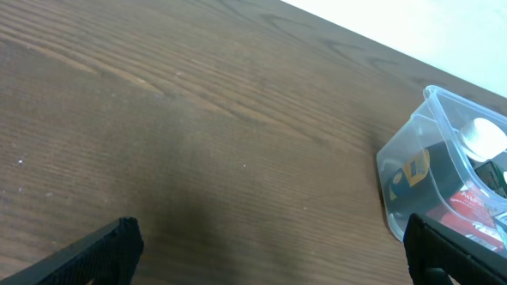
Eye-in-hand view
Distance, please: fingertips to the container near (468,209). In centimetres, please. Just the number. 19.0
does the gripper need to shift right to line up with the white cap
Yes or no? yes
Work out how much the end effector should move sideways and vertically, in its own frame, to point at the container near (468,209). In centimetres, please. right: 15.2 and down: 7.1
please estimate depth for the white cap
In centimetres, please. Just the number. 21.0
